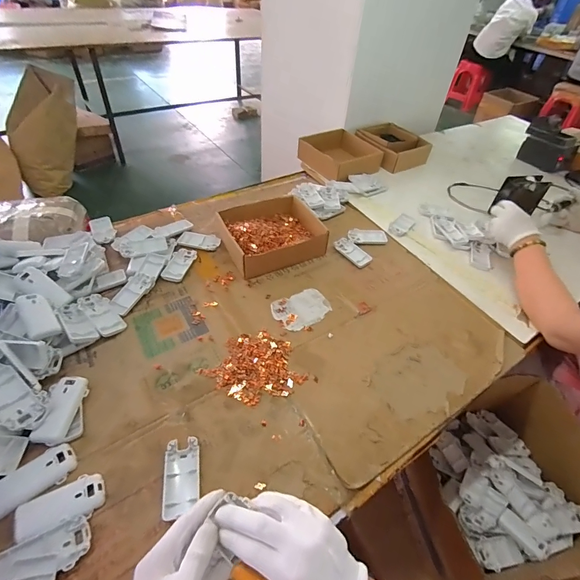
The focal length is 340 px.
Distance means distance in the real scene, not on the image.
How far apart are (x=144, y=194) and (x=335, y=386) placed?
1998mm

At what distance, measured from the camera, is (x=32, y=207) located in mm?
1172

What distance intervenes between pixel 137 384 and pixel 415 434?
44.8cm

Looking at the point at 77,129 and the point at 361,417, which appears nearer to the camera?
the point at 361,417

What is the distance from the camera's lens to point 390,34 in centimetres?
97.2

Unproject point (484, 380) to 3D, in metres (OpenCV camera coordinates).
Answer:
(0.346, 0.160, 0.610)

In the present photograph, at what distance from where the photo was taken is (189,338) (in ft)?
2.052

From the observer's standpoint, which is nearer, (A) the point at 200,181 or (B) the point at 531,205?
(B) the point at 531,205

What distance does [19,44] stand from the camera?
167.3 centimetres

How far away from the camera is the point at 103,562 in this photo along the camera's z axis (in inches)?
16.80

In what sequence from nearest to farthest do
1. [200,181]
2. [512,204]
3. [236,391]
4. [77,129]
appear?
[236,391]
[512,204]
[77,129]
[200,181]

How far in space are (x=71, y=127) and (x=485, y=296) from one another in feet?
6.851

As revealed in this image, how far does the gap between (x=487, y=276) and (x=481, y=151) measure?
0.673m

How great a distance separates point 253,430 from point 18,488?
0.978 ft

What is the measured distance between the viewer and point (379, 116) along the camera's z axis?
1141mm

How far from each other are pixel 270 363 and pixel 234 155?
7.692ft

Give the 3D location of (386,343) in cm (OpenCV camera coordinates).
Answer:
(18.2, 9.9, 64.8)

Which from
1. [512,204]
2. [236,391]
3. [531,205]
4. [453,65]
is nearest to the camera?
[236,391]

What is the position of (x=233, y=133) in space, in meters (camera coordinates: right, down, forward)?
(-0.444, -1.225, 2.632)

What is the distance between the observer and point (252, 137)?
269.4 centimetres

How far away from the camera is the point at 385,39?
97.4cm

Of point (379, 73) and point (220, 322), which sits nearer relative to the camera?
point (220, 322)

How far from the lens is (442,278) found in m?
0.762
